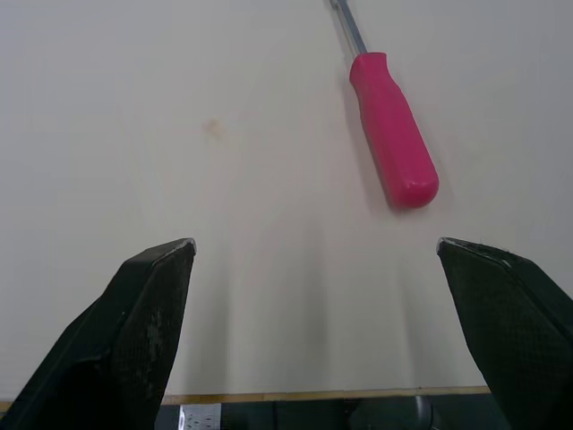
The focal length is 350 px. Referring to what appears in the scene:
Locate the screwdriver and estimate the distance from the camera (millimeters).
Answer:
(392,149), 163 millimeters

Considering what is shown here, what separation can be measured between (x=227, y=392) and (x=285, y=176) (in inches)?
3.78

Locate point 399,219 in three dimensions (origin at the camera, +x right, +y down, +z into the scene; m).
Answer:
(0.052, 0.001, 0.164)

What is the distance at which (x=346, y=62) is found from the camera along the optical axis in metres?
0.20

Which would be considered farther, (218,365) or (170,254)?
(218,365)

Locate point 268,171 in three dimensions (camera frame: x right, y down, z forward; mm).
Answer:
(-10, -22, 170)

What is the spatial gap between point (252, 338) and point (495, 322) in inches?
3.56

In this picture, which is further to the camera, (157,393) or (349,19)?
(349,19)

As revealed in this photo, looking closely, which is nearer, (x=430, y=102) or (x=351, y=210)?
(x=351, y=210)

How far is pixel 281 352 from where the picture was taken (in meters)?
0.14

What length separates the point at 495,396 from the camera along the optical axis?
7.5 centimetres

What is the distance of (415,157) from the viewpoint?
0.523 ft

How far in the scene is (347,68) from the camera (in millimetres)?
202

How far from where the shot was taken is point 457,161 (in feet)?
0.58

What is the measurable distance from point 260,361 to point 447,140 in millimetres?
142

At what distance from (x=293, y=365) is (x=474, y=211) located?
4.35 inches

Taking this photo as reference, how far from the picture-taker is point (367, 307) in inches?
5.78

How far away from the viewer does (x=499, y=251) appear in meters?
0.08
